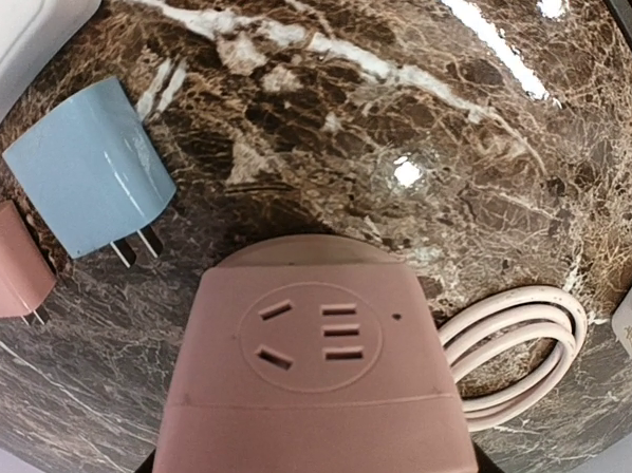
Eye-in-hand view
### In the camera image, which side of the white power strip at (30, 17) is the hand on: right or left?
right

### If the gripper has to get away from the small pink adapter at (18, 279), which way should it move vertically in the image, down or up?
down

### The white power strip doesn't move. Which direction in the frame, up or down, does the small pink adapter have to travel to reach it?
up

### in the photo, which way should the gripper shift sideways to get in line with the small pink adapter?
left

